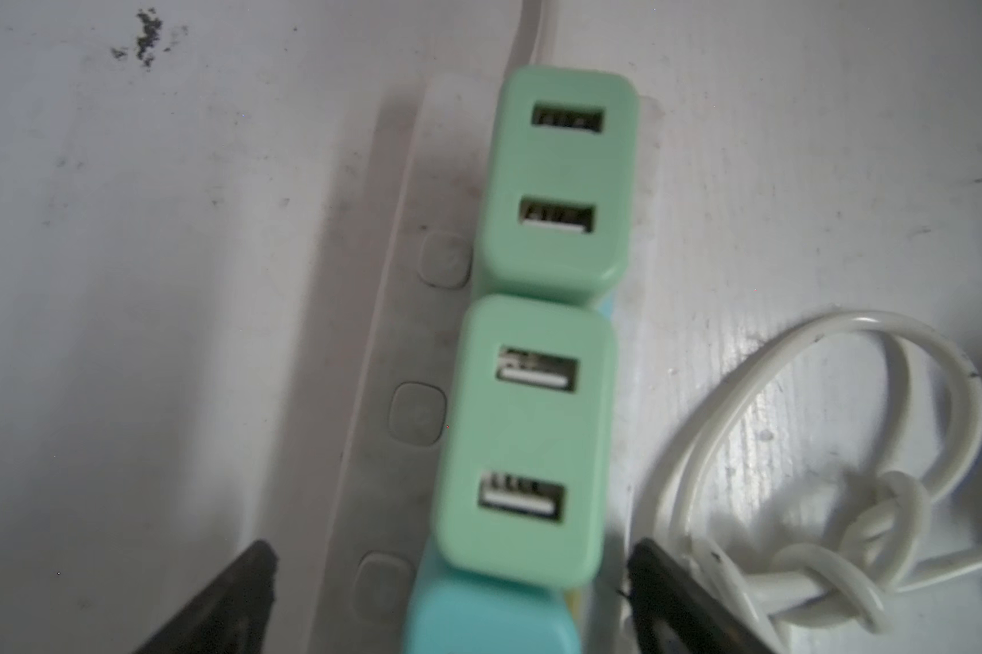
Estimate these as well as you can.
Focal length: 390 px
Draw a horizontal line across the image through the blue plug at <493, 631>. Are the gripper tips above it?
yes
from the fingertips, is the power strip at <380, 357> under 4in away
yes
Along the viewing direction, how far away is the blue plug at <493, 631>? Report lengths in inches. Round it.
2in
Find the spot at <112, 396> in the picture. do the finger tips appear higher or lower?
lower
